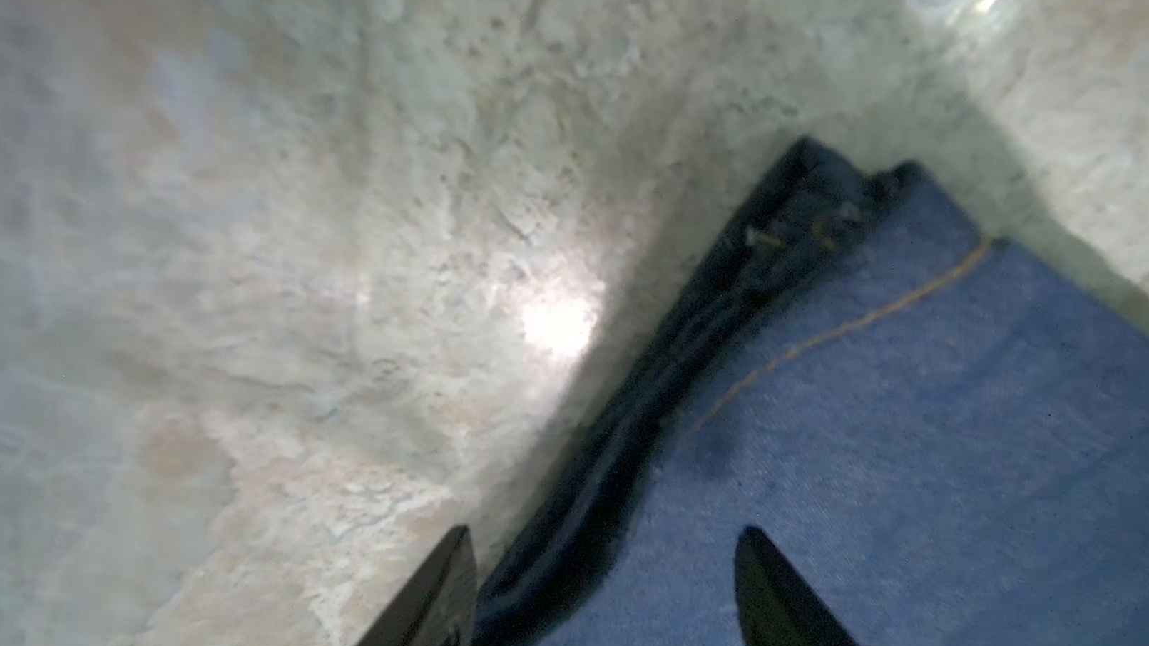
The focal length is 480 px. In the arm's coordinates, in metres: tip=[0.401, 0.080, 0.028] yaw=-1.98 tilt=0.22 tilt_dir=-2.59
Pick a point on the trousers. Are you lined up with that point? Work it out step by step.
Trousers: pixel (968, 464)
Spot straight below the gripper: (597, 486)
Offset right in the image ≈ 0.087 m
Offset up in the image ≈ -0.003 m
Image right, in the arm's axes = (cos(yaw), sin(yaw)) = (cos(-1.98), sin(-1.98)) = (-0.398, -0.917)
Image up, in the arm's axes = (-sin(yaw), cos(yaw)) = (0.917, -0.398)
Move = offset right × image right + offset up × image up = 0.087 × (-0.398, -0.917) + (-0.003) × (0.917, -0.398) = (-0.037, -0.079) m
Target = tip + move = (0.401, 0.080) + (-0.037, -0.079) = (0.364, 0.001) m
Distance to move = √((-0.037)² + (-0.079)²) = 0.087 m
Lined up (within 0.02 m)? 0.087 ≥ 0.02, so no
